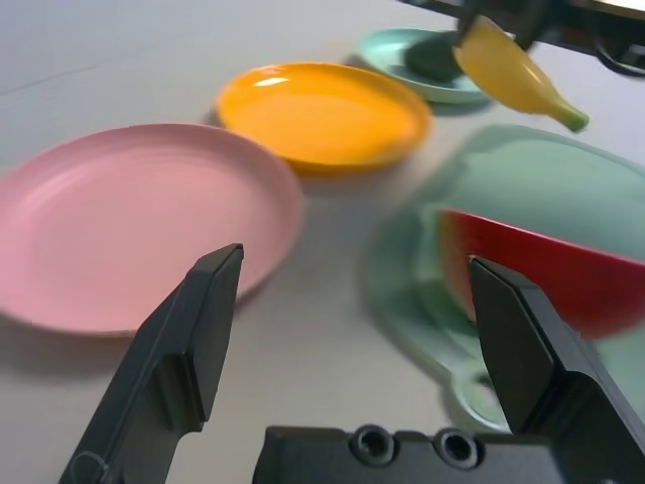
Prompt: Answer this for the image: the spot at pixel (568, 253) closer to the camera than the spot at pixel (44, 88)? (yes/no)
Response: Yes.

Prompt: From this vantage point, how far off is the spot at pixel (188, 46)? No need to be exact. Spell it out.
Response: Forty-nine centimetres.

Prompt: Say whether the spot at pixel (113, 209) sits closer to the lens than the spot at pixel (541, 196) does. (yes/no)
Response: Yes.

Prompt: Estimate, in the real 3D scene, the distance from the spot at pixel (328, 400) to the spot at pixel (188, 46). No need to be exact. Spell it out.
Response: Forty-seven centimetres.

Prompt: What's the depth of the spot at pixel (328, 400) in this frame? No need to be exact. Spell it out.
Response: Nineteen centimetres.

